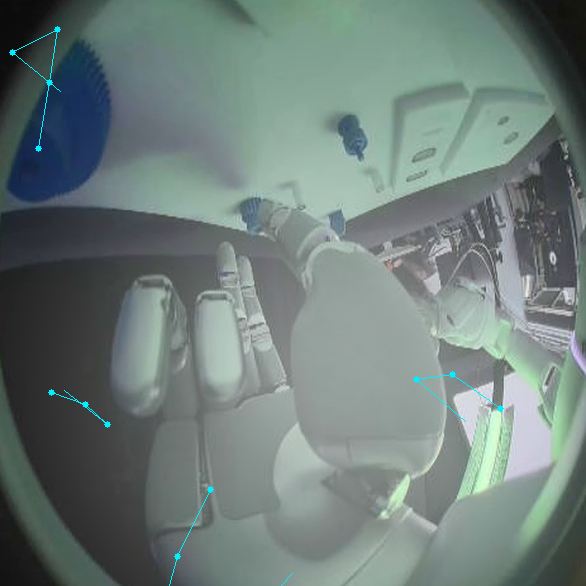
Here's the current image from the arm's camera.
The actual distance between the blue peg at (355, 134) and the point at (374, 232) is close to 35.3 cm.
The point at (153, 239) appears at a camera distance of 13.8 cm.
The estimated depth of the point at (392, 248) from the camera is 136.8 cm.
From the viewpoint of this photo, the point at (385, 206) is 23.8 cm away.
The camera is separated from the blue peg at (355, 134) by 7.9 cm.
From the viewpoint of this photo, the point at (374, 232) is 38.7 cm away.
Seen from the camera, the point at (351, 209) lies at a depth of 21.6 cm.
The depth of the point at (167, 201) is 9.9 cm.
